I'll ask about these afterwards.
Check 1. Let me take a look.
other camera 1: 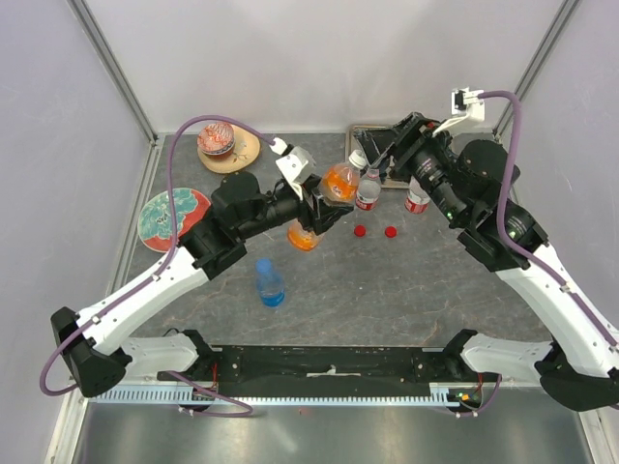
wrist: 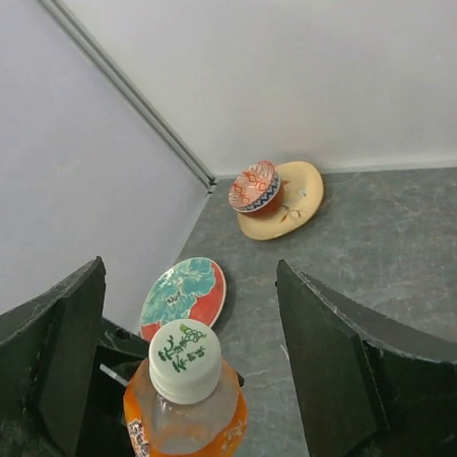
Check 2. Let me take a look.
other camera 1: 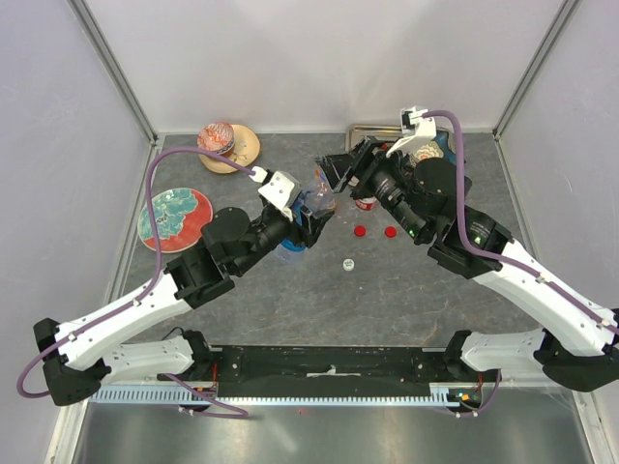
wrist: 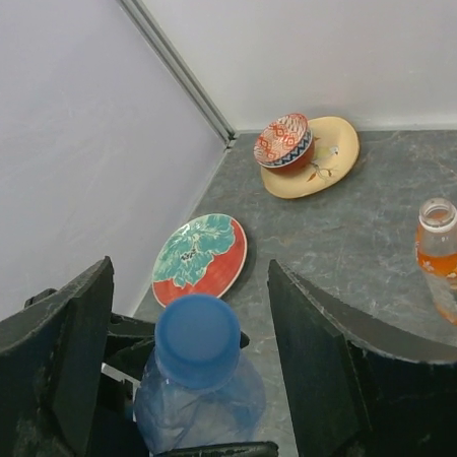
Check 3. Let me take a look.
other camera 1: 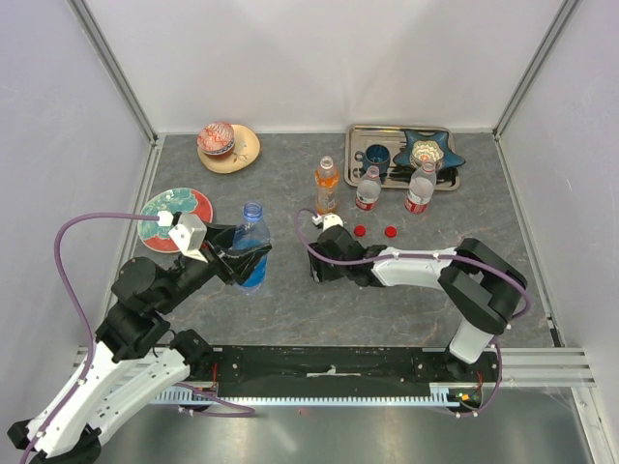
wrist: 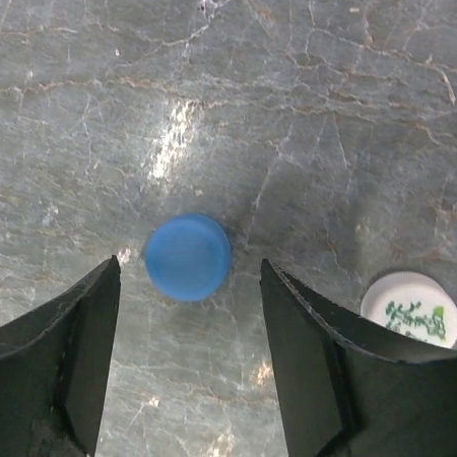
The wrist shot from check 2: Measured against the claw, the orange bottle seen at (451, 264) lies right.
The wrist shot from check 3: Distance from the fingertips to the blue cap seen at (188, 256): 5 mm.
